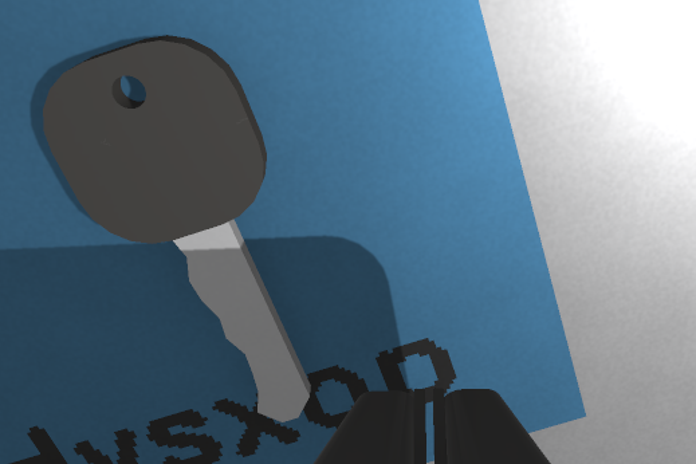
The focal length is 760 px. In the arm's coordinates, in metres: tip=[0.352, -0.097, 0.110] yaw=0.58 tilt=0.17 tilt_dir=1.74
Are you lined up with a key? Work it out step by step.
Key: pixel (179, 184)
Where the gripper would land: (415, 305)
Error right in the picture ≈ -0.030 m
Error up in the picture ≈ 0.022 m
Picture right, in the arm's axes = (cos(yaw), sin(yaw)) = (cos(0.58), sin(0.58)) = (0.836, 0.548)
Picture up, in the arm's axes = (-sin(yaw), cos(yaw)) = (-0.548, 0.836)
Move = error right × picture right + error up × picture up = -0.030 × (0.836, 0.548) + 0.022 × (-0.548, 0.836) = (-0.037, 0.002) m
Goal = tip + move = (0.352, -0.097) + (-0.037, 0.002) = (0.315, -0.095) m
Distance to move = √((-0.037)² + 0.002²) = 0.037 m
Lined up (within 0.02 m)? 0.037 ≥ 0.02, so no
